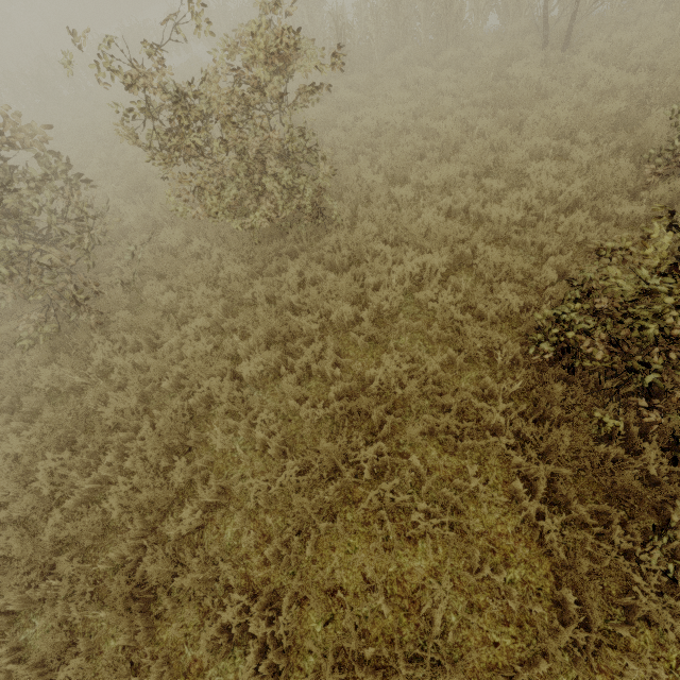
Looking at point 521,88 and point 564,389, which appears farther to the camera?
point 521,88

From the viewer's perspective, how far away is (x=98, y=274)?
8023 mm

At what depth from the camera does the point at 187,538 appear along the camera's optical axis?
4633 millimetres

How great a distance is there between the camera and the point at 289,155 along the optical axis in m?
6.41

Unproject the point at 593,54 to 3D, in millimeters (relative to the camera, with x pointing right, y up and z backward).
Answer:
(6836, 7696, -9172)

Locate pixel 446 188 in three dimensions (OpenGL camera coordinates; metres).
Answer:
(2.37, 3.36, -7.54)

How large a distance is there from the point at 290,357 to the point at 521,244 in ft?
15.6

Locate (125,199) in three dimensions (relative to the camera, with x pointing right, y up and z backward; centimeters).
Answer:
(-625, 411, -993)

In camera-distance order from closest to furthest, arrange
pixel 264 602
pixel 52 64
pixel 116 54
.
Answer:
pixel 264 602 < pixel 52 64 < pixel 116 54

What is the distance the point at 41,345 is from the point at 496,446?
7848 mm

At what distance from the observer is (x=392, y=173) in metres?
7.94

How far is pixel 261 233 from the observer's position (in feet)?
24.7

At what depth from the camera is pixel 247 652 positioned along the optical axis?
383 centimetres

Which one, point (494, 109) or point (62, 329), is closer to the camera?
point (62, 329)

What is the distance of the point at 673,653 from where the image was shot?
10.6 ft

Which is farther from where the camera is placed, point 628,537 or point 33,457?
point 33,457

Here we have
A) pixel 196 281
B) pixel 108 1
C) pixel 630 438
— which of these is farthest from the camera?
pixel 108 1

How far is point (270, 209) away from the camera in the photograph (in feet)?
19.6

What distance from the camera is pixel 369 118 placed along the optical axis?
913 cm

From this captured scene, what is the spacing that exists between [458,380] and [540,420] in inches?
45.9

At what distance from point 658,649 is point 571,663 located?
0.82 m

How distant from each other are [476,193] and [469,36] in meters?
8.53

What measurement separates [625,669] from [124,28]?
27.3 metres
